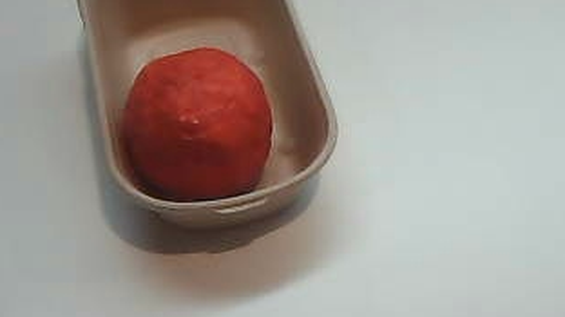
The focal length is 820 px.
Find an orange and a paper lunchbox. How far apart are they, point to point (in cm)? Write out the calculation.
Orange: at (198, 122), depth ≈ 38.7 cm
Paper lunchbox: at (305, 78), depth ≈ 44.9 cm
Difference across the image ≈ 5.2 cm
Depth difference = 44.9 - 38.7 = 6.2 cm
Total distance = √(difference across the image² + depth difference²) = √(5.2² + 6.2²) = 8.1 cm
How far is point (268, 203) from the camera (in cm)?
40.9
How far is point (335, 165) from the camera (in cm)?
46.4
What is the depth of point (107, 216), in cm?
43.4
